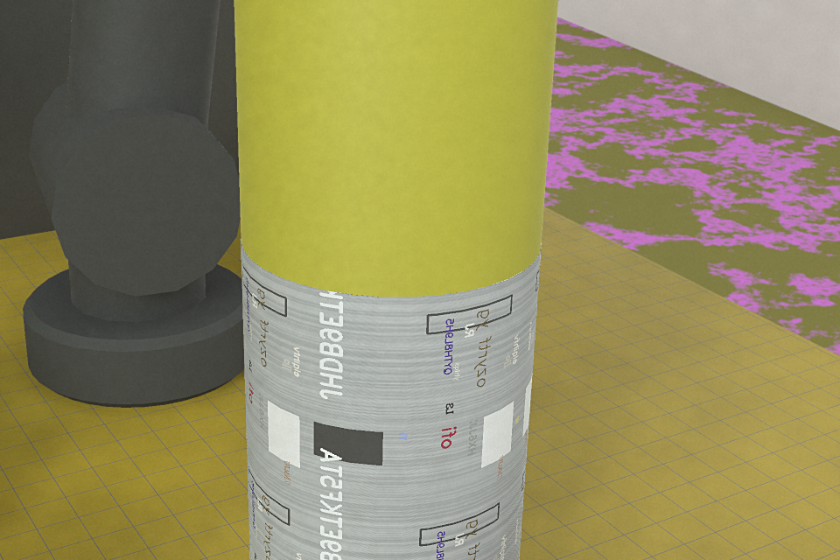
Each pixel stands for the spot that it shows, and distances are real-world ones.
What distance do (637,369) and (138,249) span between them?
25.4 centimetres

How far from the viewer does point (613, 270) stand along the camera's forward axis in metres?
0.761

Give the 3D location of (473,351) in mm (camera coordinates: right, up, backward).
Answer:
(15, -20, -348)

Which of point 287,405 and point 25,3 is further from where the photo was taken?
point 25,3

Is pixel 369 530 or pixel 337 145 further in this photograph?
pixel 369 530

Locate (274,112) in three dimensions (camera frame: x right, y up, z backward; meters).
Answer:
(-0.038, 0.043, -0.328)

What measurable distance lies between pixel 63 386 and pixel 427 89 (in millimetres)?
337

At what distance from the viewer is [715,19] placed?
413.3 centimetres

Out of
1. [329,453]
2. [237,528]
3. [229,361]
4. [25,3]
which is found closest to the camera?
[329,453]

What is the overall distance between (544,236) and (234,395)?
0.277 meters

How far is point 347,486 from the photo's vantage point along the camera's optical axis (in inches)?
14.13

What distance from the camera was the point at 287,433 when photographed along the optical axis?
362 mm

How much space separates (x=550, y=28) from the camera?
335 mm

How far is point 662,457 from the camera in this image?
56.4 cm

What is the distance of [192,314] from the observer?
605 mm

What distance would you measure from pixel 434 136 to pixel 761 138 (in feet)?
11.187

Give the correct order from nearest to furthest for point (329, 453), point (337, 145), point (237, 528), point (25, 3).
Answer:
point (337, 145), point (329, 453), point (237, 528), point (25, 3)

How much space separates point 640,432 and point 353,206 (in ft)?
0.975

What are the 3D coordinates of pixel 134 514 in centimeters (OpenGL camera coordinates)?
(-11.5, -9.4, -51.2)

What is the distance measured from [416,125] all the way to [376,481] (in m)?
0.104

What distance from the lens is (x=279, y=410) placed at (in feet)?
1.187

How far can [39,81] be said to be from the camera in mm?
758

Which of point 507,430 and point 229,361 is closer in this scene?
point 507,430
